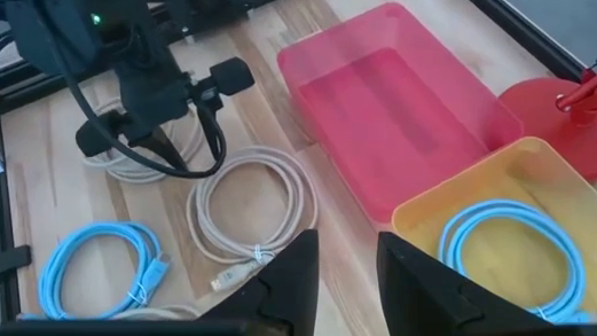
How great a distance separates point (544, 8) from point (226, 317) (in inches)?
89.02

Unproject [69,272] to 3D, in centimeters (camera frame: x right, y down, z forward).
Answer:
(-27.0, 12.3, 44.2)

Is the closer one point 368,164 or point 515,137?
point 515,137

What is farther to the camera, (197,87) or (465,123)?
(465,123)

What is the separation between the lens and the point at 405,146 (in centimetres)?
46.5

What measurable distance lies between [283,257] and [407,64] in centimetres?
50.1

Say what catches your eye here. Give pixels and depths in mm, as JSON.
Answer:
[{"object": "pink tray", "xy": [387, 100], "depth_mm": 503}, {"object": "yellow tray", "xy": [485, 186], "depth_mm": 414}]

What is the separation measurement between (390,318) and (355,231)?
33.8 cm

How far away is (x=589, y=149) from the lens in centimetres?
40.3

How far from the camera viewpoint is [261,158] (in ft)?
1.583

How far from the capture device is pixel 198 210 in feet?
1.475

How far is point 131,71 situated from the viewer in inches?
13.56

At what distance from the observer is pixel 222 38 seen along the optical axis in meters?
0.608

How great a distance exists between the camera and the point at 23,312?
424mm

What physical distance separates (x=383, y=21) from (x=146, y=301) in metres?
0.462

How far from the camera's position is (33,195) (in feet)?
1.650

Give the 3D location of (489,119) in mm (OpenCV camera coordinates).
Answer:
(225, -57, 430)

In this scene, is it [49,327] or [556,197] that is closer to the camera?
[49,327]
